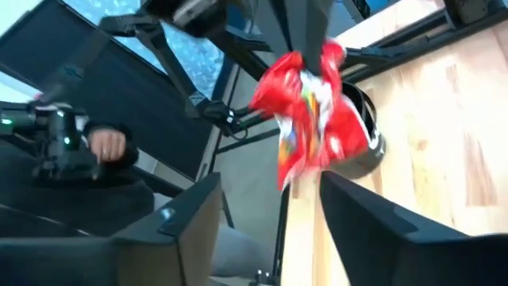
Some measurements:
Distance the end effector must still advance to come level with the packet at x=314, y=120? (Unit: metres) ~0.011 m
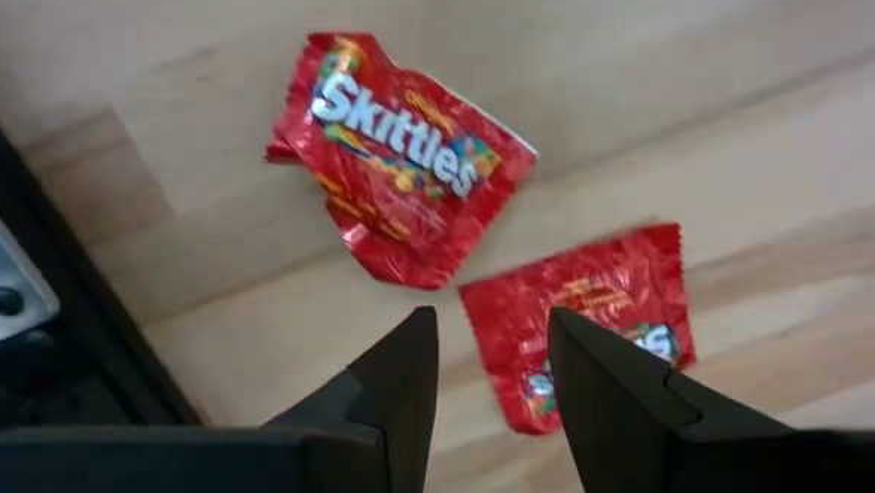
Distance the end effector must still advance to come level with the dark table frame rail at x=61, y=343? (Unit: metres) ~0.033 m
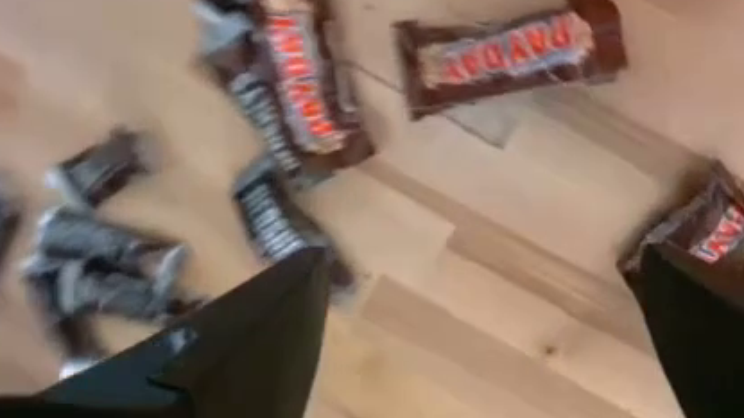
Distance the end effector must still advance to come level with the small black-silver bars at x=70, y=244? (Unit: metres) ~0.184 m
